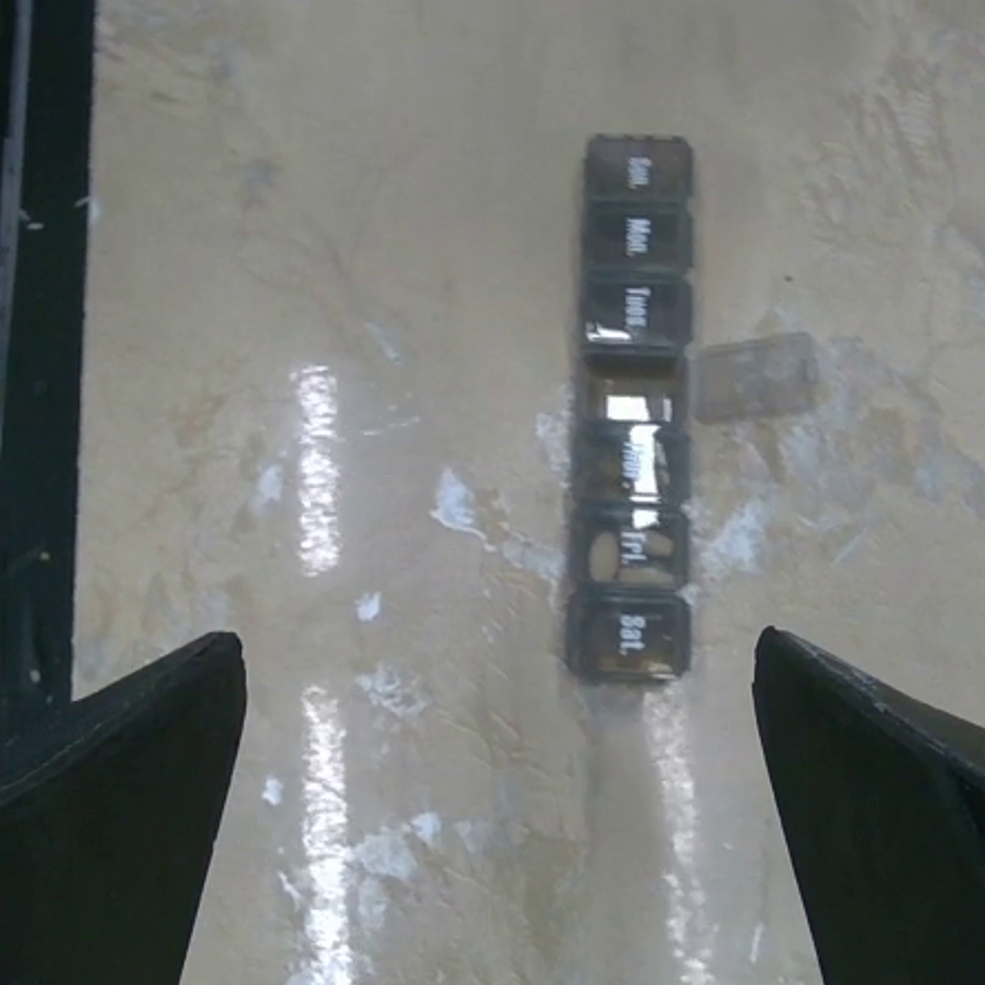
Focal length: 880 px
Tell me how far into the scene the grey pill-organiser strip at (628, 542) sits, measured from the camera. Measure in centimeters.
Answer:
Depth: 28.8 cm.
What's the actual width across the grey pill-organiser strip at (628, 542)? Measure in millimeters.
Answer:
I'd put it at 39 mm.
